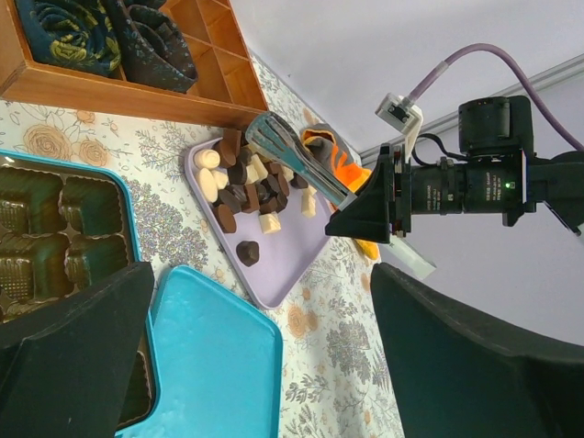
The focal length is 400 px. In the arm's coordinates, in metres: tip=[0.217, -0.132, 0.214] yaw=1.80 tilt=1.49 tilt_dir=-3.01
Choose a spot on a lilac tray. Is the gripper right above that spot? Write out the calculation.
Lilac tray: pixel (291, 247)
Spot straight below the gripper: (22, 357)
Offset right in the picture ≈ 0.312 m
Offset up in the picture ≈ 0.221 m
Picture right, in the arm's axes = (cos(yaw), sin(yaw)) = (cos(1.80), sin(1.80)) = (-0.227, 0.974)
Picture up, in the arm's axes = (-sin(yaw), cos(yaw)) = (-0.974, -0.227)
Move = offset right × picture right + offset up × picture up = 0.312 × (-0.227, 0.974) + 0.221 × (-0.974, -0.227) = (-0.286, 0.254) m
New position = tip + move = (0.217, -0.132) + (-0.286, 0.254) = (-0.069, 0.122) m
Distance to move = √((-0.286)² + 0.254²) = 0.383 m
Lined up (within 0.02 m)? 0.383 ≥ 0.02, so no
